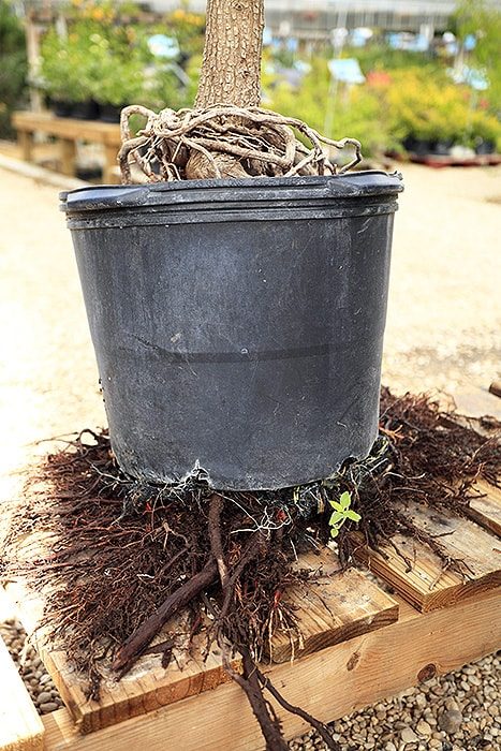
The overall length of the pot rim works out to 40 cm.
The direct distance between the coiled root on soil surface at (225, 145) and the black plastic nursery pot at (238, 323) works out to 25 cm.
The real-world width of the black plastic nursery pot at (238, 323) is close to 38 cm.
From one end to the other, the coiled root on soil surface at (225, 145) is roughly 31 cm.
